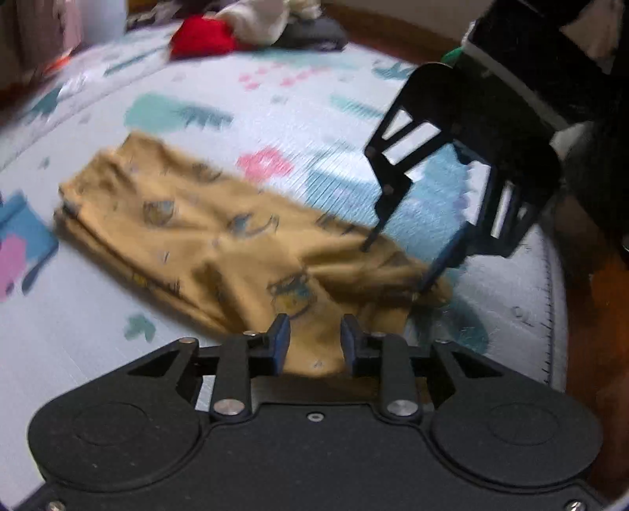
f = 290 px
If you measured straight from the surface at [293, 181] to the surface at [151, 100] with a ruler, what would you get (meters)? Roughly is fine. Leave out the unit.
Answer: 0.30
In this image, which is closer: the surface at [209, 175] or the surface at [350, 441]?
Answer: surface at [350, 441]
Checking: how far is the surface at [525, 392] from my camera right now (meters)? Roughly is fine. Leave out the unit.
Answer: 0.05
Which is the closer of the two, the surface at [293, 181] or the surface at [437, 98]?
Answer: surface at [437, 98]
